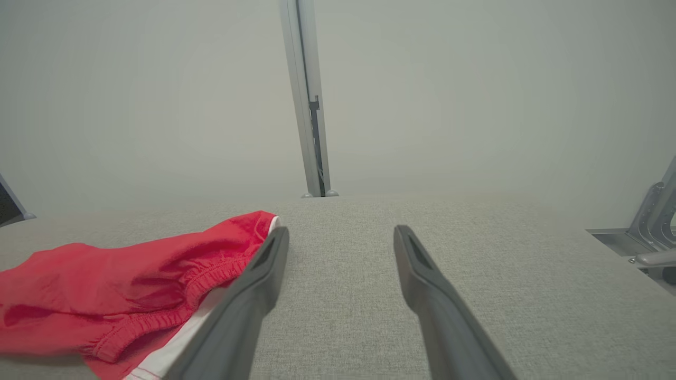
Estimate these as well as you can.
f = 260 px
Looking at pixel (103, 169) and pixel (443, 238), the camera sits closer to pixel (443, 238).
The depth of pixel (585, 322) is 21.1 cm.
In this image, the depth of pixel (262, 114) is roughly 66.6 cm.
